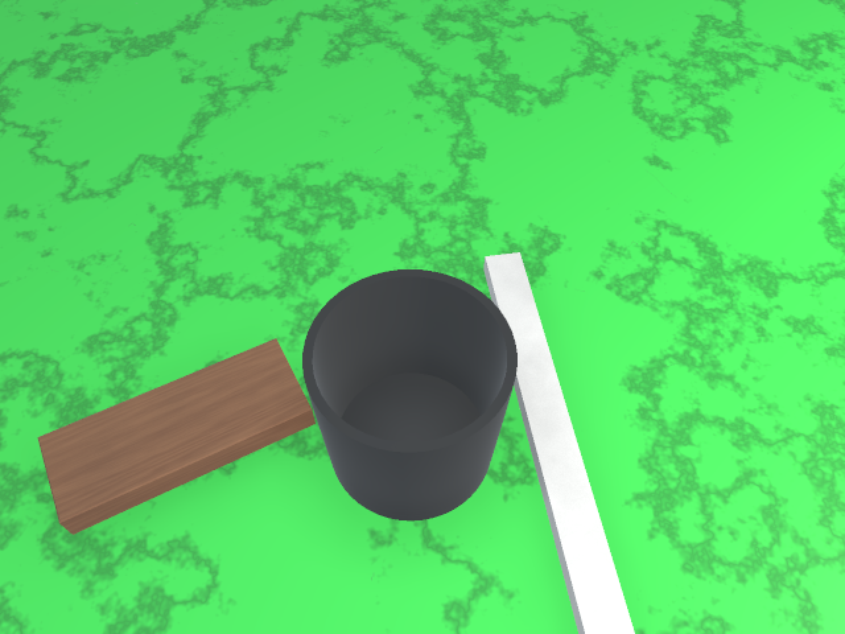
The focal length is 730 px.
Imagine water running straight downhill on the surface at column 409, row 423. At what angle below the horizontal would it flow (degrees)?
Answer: 0°
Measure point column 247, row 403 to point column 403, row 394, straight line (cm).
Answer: 9.0 cm
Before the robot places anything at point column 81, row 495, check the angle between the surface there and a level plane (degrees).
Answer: 0°
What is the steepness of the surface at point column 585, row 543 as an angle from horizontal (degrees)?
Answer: 0°
